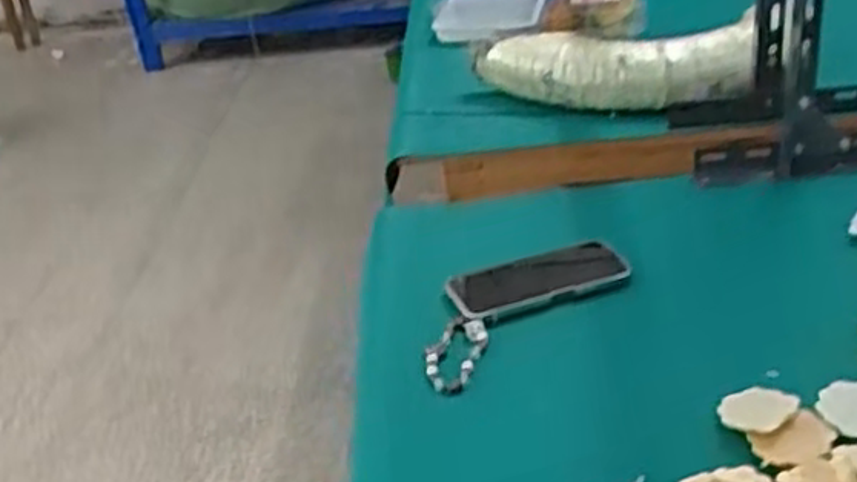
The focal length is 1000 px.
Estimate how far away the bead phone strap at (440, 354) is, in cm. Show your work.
Edges: (479, 319), (440, 394)
Actual size parallel to the image plane: about 7.5 cm
Size in pixels = sqrt((479 - 440)^2 + (394 - 319)^2) = 85 px
Distance = focal length * actual size / size in pixels = 1000 * 7.5 / 85 = 88.2 cm
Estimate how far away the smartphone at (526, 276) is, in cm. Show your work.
Edges: (451, 305), (622, 257)
Actual size parallel to the image plane: about 17.1 cm
Size in pixels = sqrt((622 - 451)^2 + (305 - 257)^2) = 178 px
Distance = focal length * actual size / size in pixels = 1000 * 17.1 / 178 = 96.1 cm
